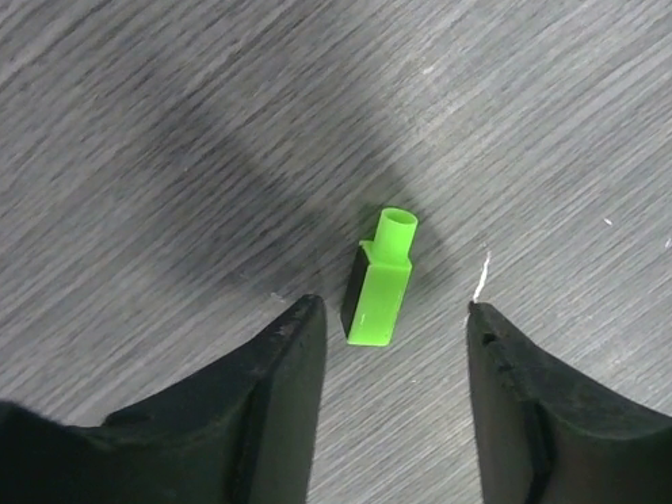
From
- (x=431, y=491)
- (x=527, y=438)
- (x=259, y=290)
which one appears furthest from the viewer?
(x=431, y=491)

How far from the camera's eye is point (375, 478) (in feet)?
0.65

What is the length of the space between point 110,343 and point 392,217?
3.04 inches

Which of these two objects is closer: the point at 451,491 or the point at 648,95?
the point at 648,95

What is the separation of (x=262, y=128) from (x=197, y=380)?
0.06m

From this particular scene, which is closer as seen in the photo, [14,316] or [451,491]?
[14,316]

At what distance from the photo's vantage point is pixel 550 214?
15.4cm

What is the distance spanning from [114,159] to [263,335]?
0.05 meters

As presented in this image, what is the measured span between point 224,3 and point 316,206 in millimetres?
49

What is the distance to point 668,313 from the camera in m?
0.18

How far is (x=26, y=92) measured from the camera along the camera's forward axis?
0.394 ft

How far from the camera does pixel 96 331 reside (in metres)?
0.15

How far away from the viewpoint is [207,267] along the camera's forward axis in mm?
147

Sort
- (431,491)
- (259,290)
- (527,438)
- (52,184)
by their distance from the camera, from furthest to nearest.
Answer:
(431,491) → (259,290) → (52,184) → (527,438)

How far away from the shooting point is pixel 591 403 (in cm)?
7.5

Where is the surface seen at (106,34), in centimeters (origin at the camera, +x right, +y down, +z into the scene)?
(-4.4, -4.2, 11.6)

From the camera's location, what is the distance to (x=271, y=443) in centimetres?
8.3

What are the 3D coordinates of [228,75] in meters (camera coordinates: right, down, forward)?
(-0.022, -0.037, 0.123)

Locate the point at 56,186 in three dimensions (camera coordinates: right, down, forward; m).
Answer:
(-0.059, -0.014, 0.131)

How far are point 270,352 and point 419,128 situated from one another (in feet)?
0.21

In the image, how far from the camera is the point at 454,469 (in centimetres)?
20.4

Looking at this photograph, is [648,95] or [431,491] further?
[431,491]

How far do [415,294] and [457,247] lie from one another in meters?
0.02
